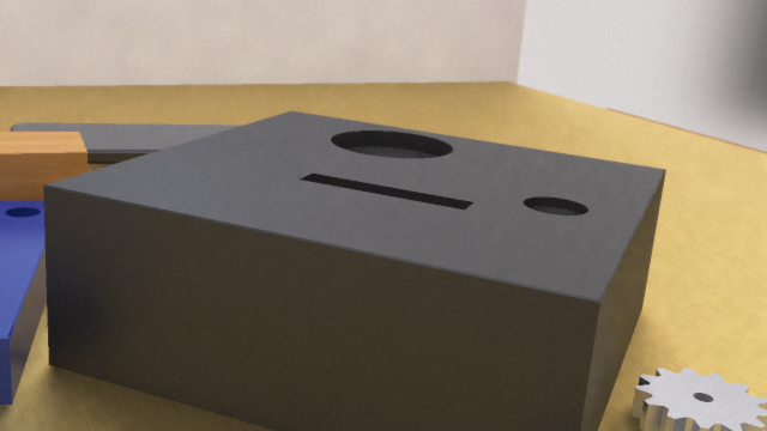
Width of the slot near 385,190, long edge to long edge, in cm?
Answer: 1.0
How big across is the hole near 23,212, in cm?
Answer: 1.3
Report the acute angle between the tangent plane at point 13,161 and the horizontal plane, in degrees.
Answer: 90
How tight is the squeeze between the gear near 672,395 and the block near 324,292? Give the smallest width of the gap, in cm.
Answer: 0.8
